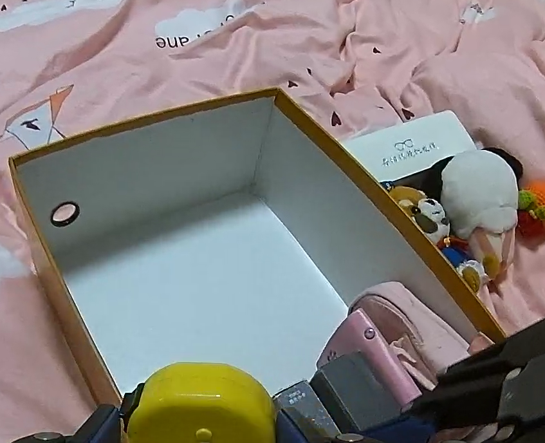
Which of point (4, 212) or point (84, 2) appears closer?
point (4, 212)

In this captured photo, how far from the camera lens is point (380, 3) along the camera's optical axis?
68.0cm

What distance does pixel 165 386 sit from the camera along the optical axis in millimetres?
133

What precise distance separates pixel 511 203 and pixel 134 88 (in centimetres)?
42.0

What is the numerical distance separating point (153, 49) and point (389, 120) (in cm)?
32.3

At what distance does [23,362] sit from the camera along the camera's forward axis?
26.4 centimetres

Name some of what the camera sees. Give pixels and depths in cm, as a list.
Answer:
- yellow tape measure (201, 424): 12.9 cm

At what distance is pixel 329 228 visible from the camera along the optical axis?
1.277 feet

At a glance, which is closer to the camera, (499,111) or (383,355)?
(383,355)

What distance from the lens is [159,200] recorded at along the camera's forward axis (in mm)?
384

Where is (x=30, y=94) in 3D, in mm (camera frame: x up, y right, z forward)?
(166, -286, 522)

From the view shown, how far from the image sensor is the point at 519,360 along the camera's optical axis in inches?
6.91

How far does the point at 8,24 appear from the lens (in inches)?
26.98

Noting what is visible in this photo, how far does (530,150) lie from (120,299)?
41.2cm

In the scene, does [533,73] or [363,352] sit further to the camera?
[533,73]

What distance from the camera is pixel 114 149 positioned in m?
0.320

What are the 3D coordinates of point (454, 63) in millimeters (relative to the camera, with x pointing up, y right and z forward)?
(180, 204, 489)
